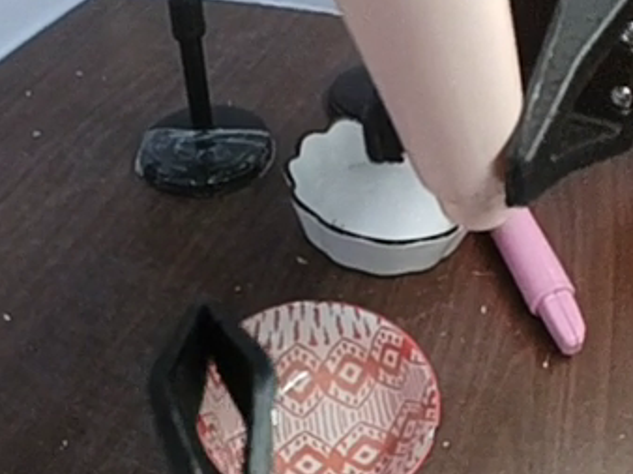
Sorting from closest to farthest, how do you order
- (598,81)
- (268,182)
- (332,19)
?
(598,81)
(268,182)
(332,19)

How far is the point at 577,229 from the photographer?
462 millimetres

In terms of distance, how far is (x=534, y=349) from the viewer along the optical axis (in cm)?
38.0

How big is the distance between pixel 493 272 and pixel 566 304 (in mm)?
65

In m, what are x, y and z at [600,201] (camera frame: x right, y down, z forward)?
(0.234, -0.032, 0.486)

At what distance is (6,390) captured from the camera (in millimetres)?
347

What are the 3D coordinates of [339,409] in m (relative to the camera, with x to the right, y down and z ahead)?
(0.014, 0.093, 0.336)

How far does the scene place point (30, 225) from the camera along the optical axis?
456 millimetres

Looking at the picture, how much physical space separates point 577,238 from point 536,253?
78 mm

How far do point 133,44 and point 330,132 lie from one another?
0.331m

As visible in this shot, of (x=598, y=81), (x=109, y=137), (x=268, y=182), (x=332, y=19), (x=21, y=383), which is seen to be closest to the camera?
(x=598, y=81)

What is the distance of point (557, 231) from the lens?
1.507 feet

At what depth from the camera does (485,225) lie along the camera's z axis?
0.527 ft

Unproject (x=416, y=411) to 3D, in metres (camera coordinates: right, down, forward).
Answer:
(0.050, 0.085, 0.301)

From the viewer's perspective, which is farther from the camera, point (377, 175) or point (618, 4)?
point (377, 175)

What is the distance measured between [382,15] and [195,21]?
0.354 m

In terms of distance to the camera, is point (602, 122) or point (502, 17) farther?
point (602, 122)

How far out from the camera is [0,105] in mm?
590

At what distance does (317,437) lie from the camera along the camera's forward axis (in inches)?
12.80

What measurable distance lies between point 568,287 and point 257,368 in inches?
13.11

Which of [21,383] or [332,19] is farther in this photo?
[332,19]

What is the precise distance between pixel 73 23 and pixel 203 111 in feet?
1.208

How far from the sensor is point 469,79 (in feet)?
0.384
